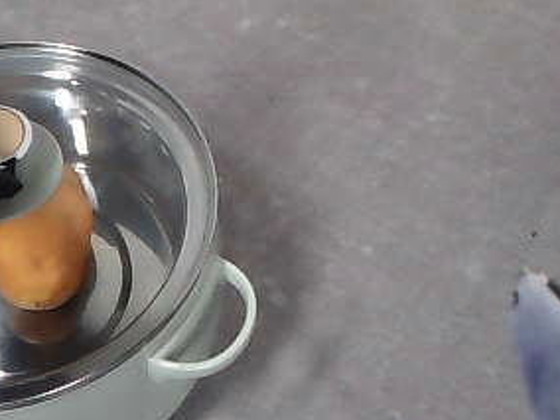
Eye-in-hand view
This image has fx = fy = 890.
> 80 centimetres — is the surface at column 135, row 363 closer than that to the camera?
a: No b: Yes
b
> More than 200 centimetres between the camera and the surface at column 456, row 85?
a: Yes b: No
b
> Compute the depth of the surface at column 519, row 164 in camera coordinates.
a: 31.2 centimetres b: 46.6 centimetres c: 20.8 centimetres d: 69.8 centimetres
d
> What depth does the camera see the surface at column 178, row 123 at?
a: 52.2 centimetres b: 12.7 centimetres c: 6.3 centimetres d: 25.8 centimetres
a
